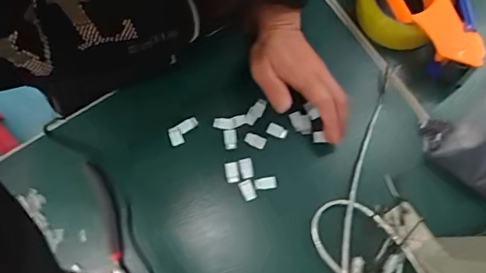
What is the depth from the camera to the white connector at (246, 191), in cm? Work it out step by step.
Edges: (243, 181), (251, 200)
Actual size parallel to the image plane ≈ 2.3 cm
Size in the image = √((251 - 243)² + (200 - 181)²) = 21 px
Focal length ≈ 450 px
Depth = focal length × actual size / size in the image = 450 × 2.3 / 21 = 49.3 cm
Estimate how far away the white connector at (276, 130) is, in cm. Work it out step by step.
Edges: (267, 127), (287, 135)
Actual size parallel to the image plane ≈ 2.4 cm
Size in the image = √((287 - 267)² + (135 - 127)²) = 22 px
Depth = focal length × actual size / size in the image = 450 × 2.4 / 22 = 49.1 cm
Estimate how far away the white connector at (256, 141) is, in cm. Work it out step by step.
Edges: (245, 136), (265, 145)
Actual size parallel to the image plane ≈ 2.4 cm
Size in the image = √((265 - 245)² + (145 - 136)²) = 22 px
Depth = focal length × actual size / size in the image = 450 × 2.4 / 22 = 49.1 cm
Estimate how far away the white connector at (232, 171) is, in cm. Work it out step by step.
Edges: (230, 162), (233, 183)
Actual size parallel to the image plane ≈ 2.3 cm
Size in the image = √((233 - 230)² + (183 - 162)²) = 21 px
Depth = focal length × actual size / size in the image = 450 × 2.3 / 21 = 49.3 cm
